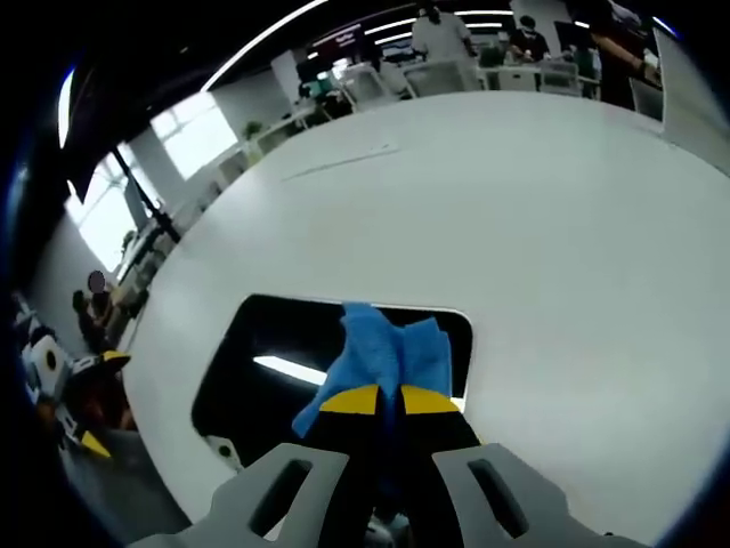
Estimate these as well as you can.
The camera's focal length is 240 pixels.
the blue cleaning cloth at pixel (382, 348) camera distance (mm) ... 116
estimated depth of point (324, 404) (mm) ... 87
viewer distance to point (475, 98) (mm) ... 543
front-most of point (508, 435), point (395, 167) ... point (508, 435)
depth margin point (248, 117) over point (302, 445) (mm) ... 3767
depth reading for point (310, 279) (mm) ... 225
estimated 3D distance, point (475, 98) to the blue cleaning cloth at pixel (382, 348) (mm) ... 786
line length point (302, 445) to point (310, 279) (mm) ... 177
